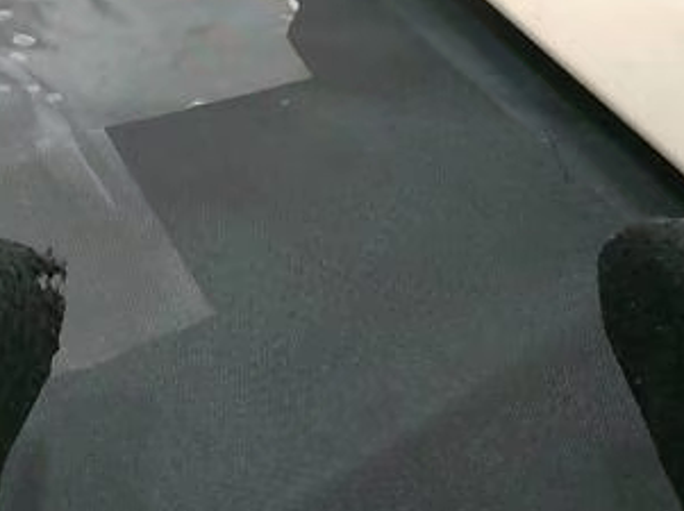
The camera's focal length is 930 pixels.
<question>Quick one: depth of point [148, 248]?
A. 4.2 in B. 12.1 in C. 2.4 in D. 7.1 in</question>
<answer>D</answer>
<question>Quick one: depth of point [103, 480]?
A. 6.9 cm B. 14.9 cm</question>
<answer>B</answer>
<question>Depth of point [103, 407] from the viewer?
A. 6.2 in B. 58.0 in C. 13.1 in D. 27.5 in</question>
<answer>A</answer>
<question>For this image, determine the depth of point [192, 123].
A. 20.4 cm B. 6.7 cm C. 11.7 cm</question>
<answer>A</answer>
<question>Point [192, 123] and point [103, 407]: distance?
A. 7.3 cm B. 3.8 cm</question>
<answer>A</answer>
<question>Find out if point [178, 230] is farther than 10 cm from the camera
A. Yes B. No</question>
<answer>A</answer>
